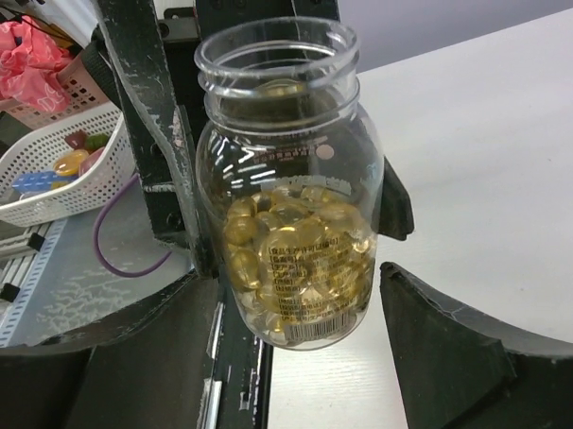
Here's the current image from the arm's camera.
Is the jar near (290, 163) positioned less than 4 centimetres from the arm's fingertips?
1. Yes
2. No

2

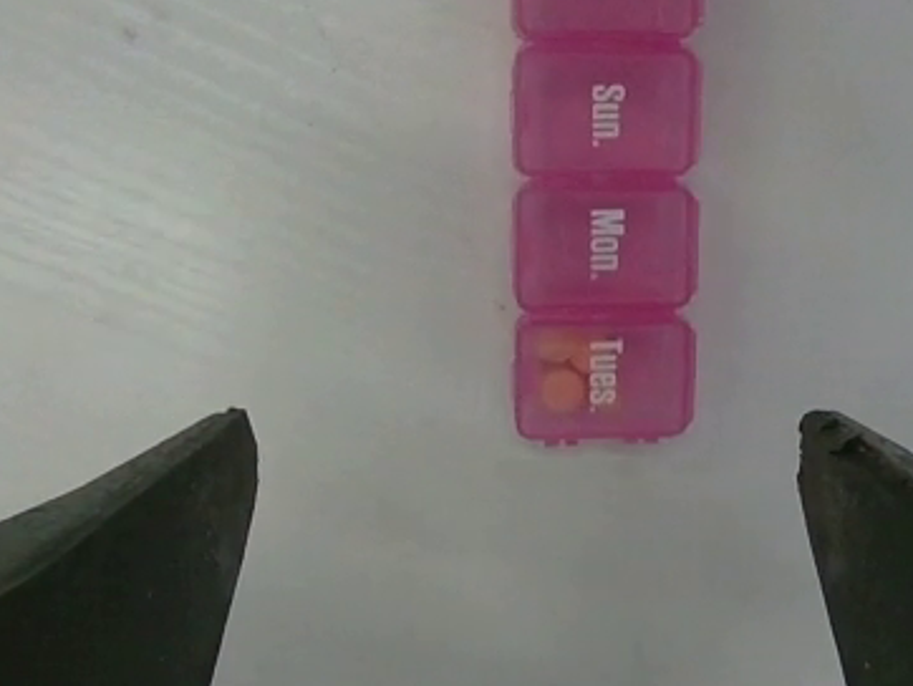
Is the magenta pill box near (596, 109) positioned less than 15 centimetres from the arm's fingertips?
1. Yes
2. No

1

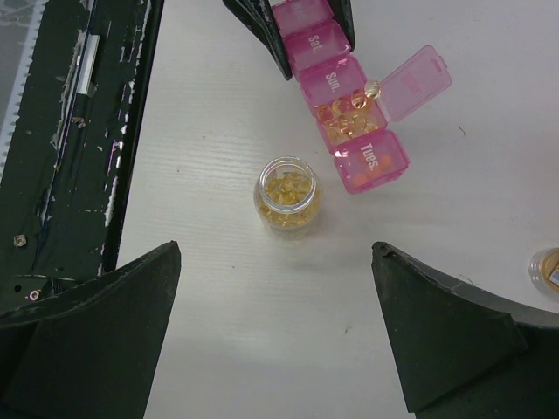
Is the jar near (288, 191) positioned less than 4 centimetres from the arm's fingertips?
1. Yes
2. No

2

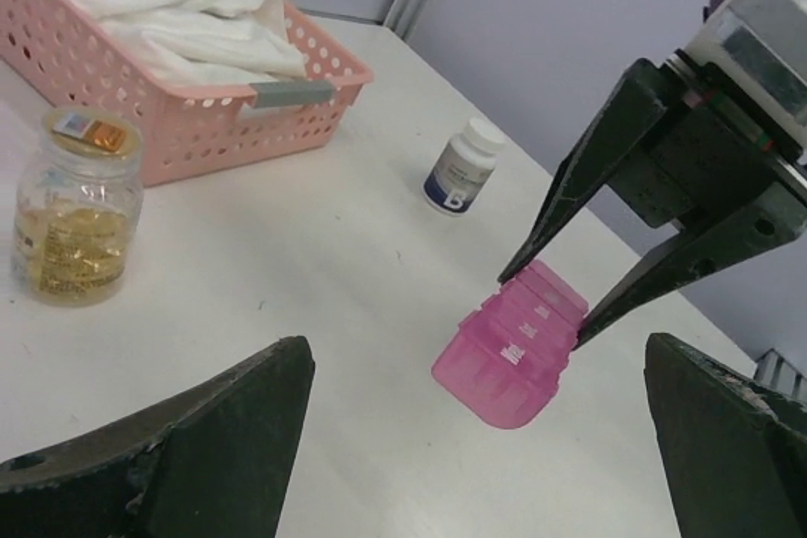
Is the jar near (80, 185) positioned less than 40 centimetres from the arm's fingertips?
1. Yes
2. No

1

